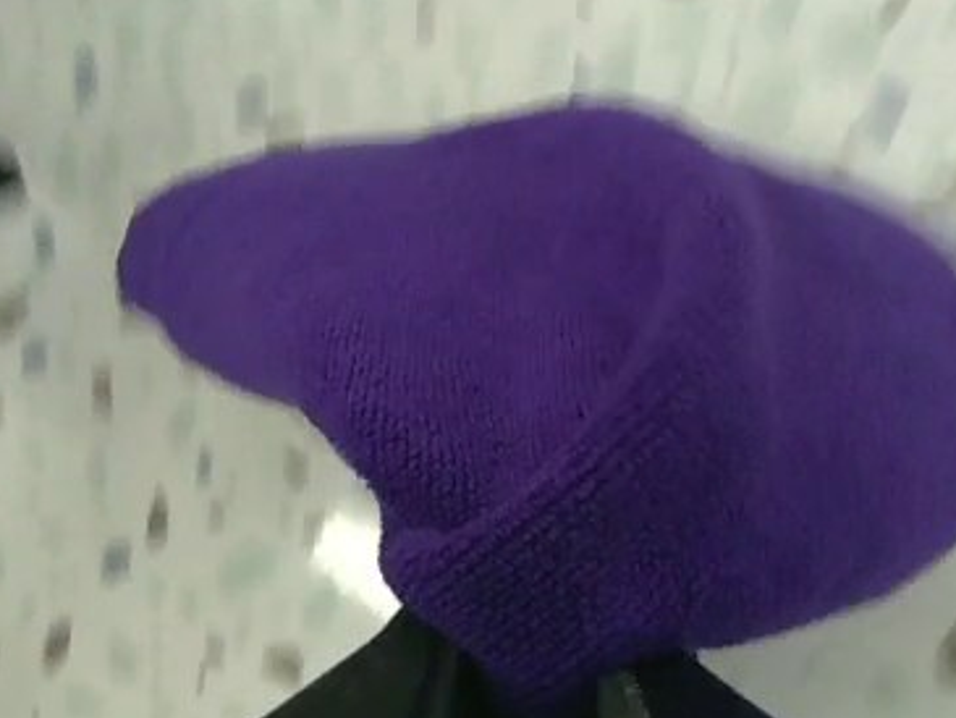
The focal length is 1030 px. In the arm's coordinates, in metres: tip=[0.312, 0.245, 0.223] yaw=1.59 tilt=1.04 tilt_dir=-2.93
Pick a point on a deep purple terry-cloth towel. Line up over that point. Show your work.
Deep purple terry-cloth towel: pixel (656, 396)
Where the gripper would land: (524, 577)
Gap right in the picture ~ 0.026 m
Gap up in the picture ~ 0.018 m
Picture right, in the arm's axes = (cos(yaw), sin(yaw)) = (cos(1.59), sin(1.59)) = (-0.019, 1.000)
Picture up, in the arm's axes = (-sin(yaw), cos(yaw)) = (-1.000, -0.019)
Move = gap right * picture right + gap up * picture up = 0.026 * (-0.019, 1.000) + 0.018 * (-1.000, -0.019) = (-0.018, 0.026) m
New position = tip + move = (0.312, 0.245) + (-0.018, 0.026) = (0.294, 0.271) m
Length of the move = sqrt((-0.018)**2 + 0.026**2) = 0.032 m
Already lined up (within 0.02 m)? 0.032 >= 0.02, so no
